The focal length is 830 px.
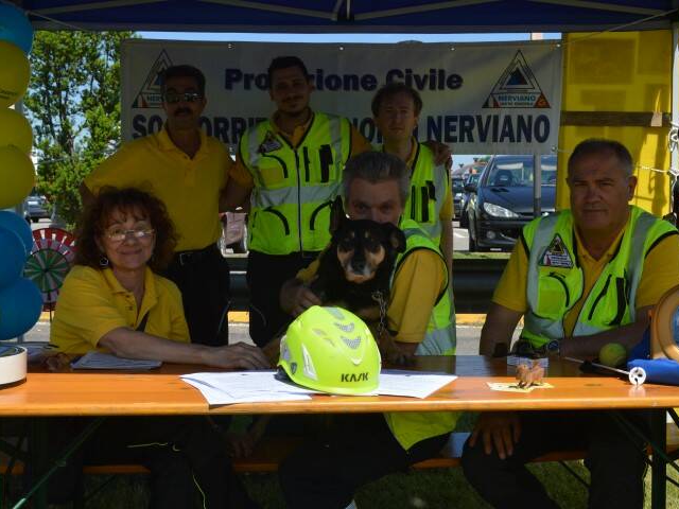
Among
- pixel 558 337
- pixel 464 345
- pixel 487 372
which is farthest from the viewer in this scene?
pixel 464 345

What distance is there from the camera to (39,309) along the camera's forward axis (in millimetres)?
4637

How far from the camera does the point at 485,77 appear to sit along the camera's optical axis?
5.76 meters

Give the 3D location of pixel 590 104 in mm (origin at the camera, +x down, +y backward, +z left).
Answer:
(-1063, -5900, -1776)

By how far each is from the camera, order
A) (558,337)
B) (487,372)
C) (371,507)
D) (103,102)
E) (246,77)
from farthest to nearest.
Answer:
1. (103,102)
2. (246,77)
3. (371,507)
4. (558,337)
5. (487,372)

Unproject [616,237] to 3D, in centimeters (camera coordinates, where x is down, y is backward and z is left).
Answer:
(-7, -318, -106)

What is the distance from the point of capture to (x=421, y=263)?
2.70m

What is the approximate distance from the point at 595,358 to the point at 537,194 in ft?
12.6

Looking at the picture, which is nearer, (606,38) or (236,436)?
(236,436)

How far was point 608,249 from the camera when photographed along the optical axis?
3.18m

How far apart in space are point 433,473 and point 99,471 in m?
2.08

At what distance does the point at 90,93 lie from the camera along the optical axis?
53.6ft

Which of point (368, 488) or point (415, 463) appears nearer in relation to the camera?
point (415, 463)

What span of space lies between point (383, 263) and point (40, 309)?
2.74 metres

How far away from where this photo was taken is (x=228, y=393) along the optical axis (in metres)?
2.24

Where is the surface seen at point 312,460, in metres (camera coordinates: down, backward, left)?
(0.68, -2.73, 0.09)

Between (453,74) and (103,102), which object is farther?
(103,102)

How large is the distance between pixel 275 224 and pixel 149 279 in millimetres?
1451

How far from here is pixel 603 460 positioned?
2.83 metres

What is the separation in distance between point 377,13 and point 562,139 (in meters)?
1.75

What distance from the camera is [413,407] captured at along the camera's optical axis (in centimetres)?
221

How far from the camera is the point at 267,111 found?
18.8 feet

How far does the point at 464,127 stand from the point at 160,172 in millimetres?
2340
